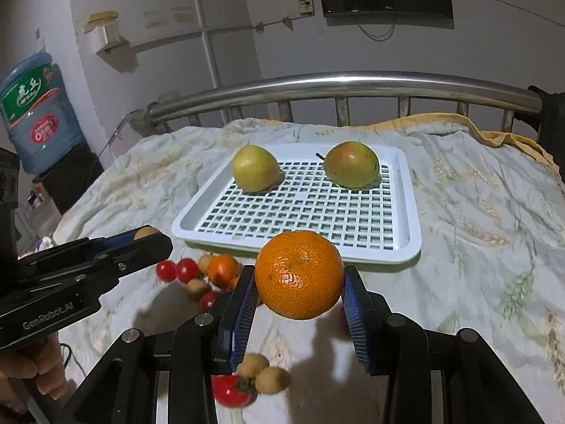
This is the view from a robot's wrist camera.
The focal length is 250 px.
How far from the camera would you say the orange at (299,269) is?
around 9.9 cm

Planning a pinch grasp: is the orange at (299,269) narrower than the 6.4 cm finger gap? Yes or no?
yes

